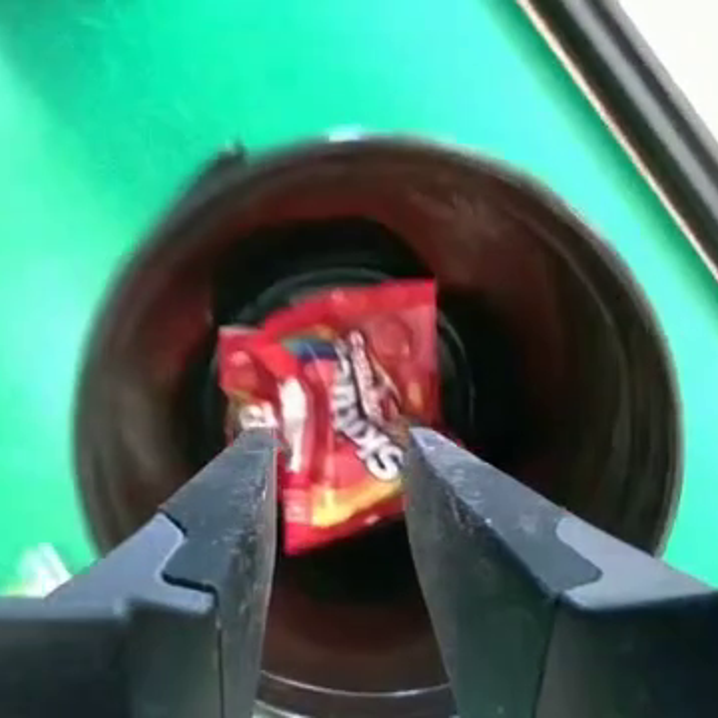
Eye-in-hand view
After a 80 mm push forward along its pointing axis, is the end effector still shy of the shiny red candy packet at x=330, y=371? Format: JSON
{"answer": true}

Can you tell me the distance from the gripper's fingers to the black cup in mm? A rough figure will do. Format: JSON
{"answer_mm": 111}

